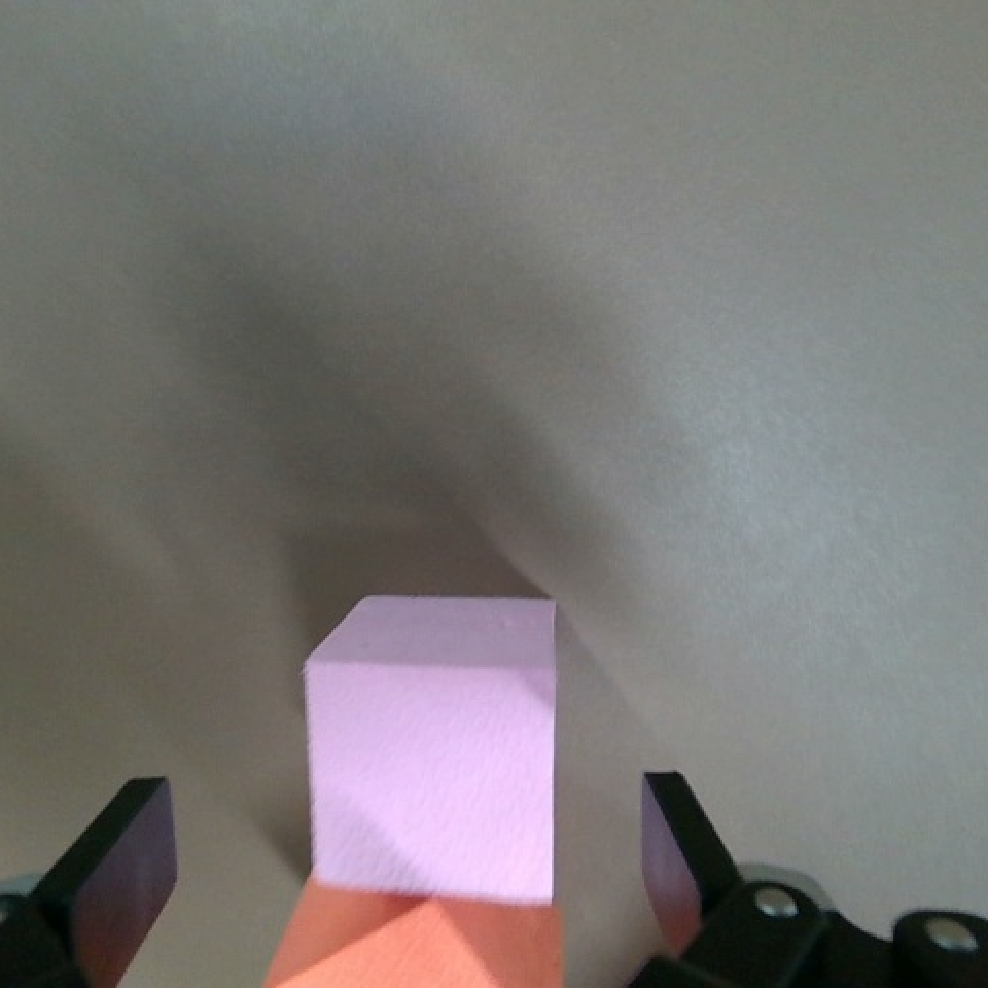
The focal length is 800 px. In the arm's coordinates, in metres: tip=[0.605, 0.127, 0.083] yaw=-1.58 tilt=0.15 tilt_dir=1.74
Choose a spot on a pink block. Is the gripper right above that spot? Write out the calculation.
Pink block: at (433, 744)
Where the gripper would land: (428, 738)
Offset right in the picture: about 0.001 m
Offset up in the picture: about -0.001 m
Picture right, in the arm's axes = (cos(yaw), sin(yaw)) = (cos(-1.58), sin(-1.58)) = (-0.009, -1.000)
Picture up, in the arm's axes = (-sin(yaw), cos(yaw)) = (1.000, -0.009)
Move = offset right * picture right + offset up * picture up = 0.001 * (-0.009, -1.000) + (-0.001) * (1.000, -0.009) = (-0.001, -0.001) m
Target = tip + move = (0.605, 0.127) + (-0.001, -0.001) = (0.604, 0.126) m
Distance to move = sqrt((-0.001)^2 + (-0.001)^2) = 0.001 m
Lined up (within 0.02 m)? 0.001 < 0.02, so yes
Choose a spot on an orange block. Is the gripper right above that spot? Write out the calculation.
Orange block: at (416, 941)
Where the gripper would land: (428, 738)
Offset right in the picture: about -0.004 m
Offset up in the picture: about -0.055 m
Picture right, in the arm's axes = (cos(yaw), sin(yaw)) = (cos(-1.58), sin(-1.58)) = (-0.009, -1.000)
Picture up, in the arm's axes = (-sin(yaw), cos(yaw)) = (1.000, -0.009)
Move = offset right * picture right + offset up * picture up = -0.004 * (-0.009, -1.000) + (-0.055) * (1.000, -0.009) = (-0.055, 0.004) m
Target = tip + move = (0.605, 0.127) + (-0.055, 0.004) = (0.550, 0.131) m
Distance to move = sqrt((-0.055)^2 + 0.004^2) = 0.055 m
Lined up (within 0.02 m)? 0.055 >= 0.02, so no
